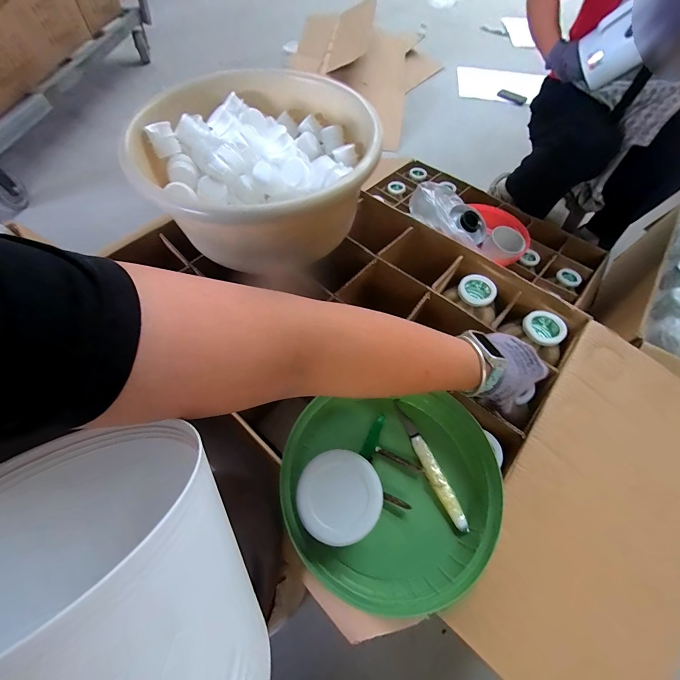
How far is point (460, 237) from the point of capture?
769 mm

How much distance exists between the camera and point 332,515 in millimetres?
294

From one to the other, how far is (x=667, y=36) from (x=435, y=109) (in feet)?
3.866

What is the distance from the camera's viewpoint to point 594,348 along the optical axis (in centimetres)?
45.4

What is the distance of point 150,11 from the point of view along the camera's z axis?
182.2cm

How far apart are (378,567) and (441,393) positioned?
0.202 m

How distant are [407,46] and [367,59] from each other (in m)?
0.446

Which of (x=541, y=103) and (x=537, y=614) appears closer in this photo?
(x=537, y=614)

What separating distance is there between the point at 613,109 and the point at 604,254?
1.236 ft

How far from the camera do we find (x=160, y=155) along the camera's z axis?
463 millimetres

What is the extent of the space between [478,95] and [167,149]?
78.77 inches

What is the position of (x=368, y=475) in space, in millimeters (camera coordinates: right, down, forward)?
(28, 134, 306)

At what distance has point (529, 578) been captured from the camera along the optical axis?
35.3 centimetres

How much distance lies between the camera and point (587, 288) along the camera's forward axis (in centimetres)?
77.4

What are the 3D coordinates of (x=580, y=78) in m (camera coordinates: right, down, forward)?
(0.637, -0.691, 0.820)

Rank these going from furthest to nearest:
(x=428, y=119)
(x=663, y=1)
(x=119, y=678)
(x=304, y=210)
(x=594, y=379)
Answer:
(x=428, y=119), (x=663, y=1), (x=594, y=379), (x=304, y=210), (x=119, y=678)

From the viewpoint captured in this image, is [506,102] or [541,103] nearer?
[541,103]

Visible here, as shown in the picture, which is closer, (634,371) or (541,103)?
(634,371)

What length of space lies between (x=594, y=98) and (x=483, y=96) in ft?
3.878

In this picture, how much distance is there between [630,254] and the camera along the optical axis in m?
0.994

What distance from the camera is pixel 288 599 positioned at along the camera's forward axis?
1.874ft

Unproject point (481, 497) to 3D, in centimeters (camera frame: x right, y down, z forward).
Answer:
(15.3, 17.0, 33.4)

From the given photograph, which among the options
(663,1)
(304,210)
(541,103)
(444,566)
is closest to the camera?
(444,566)
